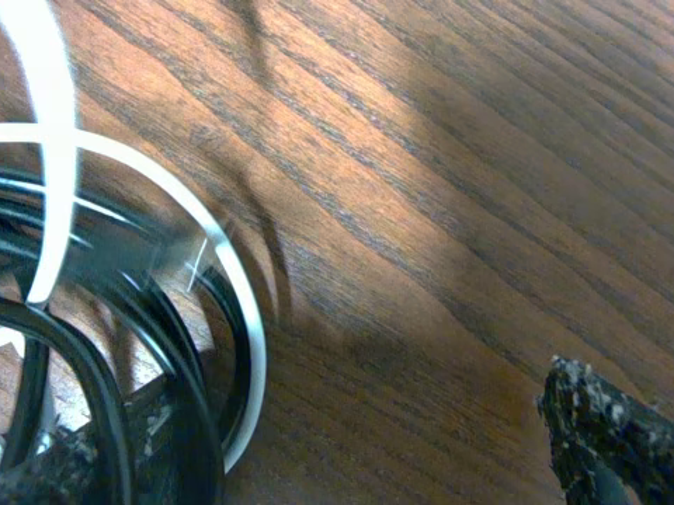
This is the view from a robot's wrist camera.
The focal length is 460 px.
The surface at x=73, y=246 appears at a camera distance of 11 cm.
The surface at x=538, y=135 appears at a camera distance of 11 cm.
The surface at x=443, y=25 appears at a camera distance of 12 cm.
